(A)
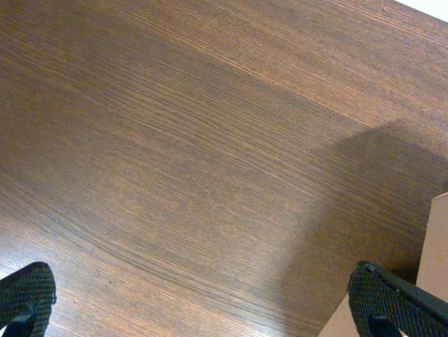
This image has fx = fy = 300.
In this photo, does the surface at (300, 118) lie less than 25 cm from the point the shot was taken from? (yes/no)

no

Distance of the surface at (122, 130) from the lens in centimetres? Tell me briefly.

35.7 cm or so.

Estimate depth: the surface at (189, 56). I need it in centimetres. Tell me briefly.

36.2 cm, roughly.

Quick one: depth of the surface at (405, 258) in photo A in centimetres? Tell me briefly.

Depth: 37.5 cm.

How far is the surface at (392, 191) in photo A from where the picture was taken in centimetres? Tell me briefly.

I'd estimate 37.5 cm.

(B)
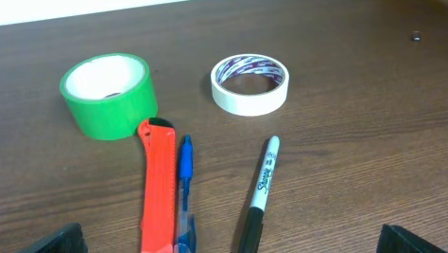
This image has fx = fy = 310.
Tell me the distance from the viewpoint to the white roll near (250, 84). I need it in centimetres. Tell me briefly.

About 38.5 cm.

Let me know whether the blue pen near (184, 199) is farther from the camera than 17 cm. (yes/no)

yes

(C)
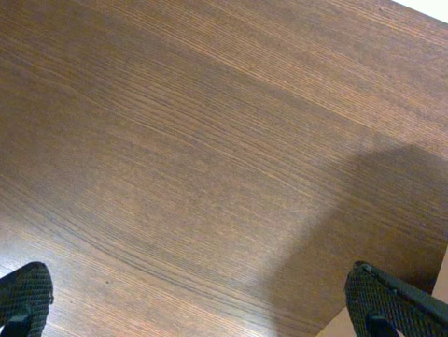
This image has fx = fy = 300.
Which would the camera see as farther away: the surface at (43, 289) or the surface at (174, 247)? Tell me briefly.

The surface at (174, 247) sits farther back.

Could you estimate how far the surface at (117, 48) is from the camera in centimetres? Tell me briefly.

The depth is 35.6 cm.

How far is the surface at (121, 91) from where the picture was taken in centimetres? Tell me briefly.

35.6 cm or so.

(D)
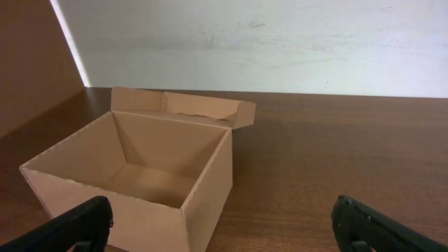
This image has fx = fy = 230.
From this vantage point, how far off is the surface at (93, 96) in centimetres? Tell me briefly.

The surface at (93, 96) sits about 63.9 cm away.

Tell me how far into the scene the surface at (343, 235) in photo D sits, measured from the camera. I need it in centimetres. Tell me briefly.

8.7 cm.

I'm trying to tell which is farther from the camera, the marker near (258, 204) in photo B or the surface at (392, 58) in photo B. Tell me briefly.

It's the surface at (392, 58) in photo B.

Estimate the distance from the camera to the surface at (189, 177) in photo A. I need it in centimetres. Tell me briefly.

Roughly 36.1 cm from the viewpoint.

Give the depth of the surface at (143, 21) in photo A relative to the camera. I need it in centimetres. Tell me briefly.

Maybe 35.9 cm.

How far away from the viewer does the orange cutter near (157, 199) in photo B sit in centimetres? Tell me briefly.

25.8 cm or so.

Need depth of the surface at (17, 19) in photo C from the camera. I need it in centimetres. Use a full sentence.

The surface at (17, 19) in photo C sits about 34.9 cm away.

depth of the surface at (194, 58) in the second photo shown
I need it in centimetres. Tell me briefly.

Around 43.5 cm.

